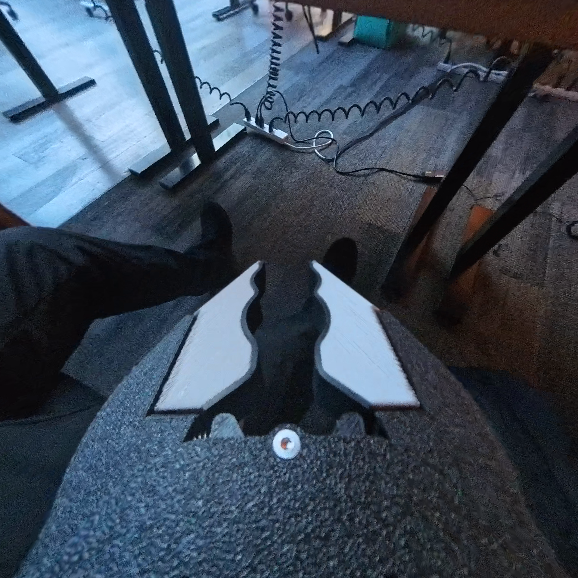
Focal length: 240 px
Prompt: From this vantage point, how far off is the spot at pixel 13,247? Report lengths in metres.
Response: 0.284 metres

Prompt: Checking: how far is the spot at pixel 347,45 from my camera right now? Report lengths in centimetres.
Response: 182.8 centimetres

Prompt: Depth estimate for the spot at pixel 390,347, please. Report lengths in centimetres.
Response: 8.0 centimetres

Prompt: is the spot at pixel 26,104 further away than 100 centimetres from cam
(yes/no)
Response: yes

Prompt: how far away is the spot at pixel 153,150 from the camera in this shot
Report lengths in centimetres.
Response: 118.4 centimetres

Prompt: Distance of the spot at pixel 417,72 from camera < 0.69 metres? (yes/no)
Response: no

